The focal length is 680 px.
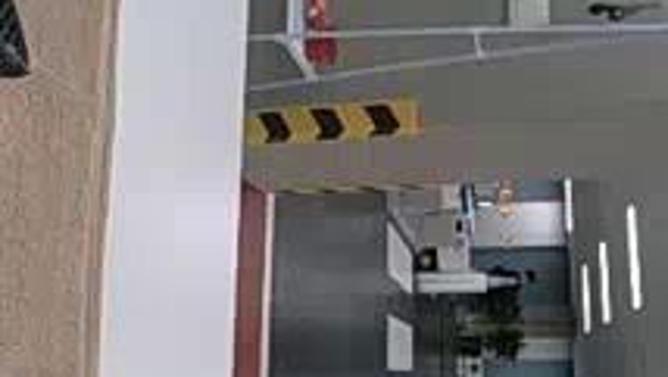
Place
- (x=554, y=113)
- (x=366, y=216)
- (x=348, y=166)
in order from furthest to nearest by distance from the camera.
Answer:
(x=366, y=216) > (x=348, y=166) > (x=554, y=113)

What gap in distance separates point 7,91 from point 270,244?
3.01 metres

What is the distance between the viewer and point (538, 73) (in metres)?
2.19

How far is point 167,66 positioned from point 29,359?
0.26m

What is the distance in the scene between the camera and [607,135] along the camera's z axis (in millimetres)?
2355

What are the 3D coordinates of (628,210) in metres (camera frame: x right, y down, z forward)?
(3.540, 0.277, 8.352)

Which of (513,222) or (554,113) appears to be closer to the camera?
(554,113)

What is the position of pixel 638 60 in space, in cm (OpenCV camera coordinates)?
(91.5, -38.3, 212.7)

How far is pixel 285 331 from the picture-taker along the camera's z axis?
3517 millimetres

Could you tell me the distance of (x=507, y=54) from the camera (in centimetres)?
208.3

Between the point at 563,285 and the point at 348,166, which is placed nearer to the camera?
the point at 348,166

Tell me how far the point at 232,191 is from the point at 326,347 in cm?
376.6

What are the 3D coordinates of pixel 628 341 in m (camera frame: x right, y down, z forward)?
(3.598, 1.882, 8.354)

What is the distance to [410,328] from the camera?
7925 mm

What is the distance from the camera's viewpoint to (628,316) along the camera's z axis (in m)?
8.36

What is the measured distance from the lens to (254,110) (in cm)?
238.0

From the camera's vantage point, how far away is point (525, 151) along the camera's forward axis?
8.175 feet

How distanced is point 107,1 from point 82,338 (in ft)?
0.69

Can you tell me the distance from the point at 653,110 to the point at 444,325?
9.96 m

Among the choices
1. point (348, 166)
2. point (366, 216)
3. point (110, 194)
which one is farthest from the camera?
point (366, 216)

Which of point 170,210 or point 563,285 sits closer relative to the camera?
point 170,210

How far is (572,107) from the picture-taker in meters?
2.14

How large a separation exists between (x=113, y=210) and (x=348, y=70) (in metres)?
1.93
